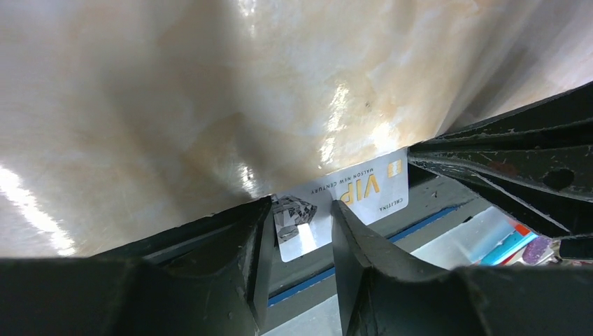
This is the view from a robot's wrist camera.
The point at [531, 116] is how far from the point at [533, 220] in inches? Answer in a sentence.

That's roughly 2.3 in.

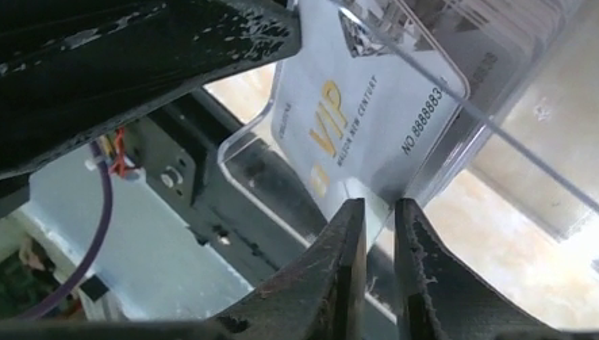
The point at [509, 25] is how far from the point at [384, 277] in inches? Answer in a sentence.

That's roughly 8.0 in.

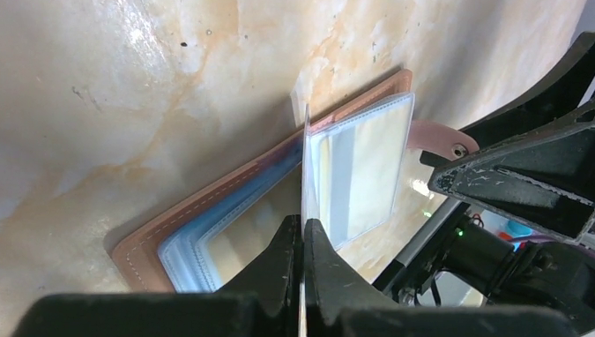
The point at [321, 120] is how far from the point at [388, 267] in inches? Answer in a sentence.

That's roughly 10.2 in.

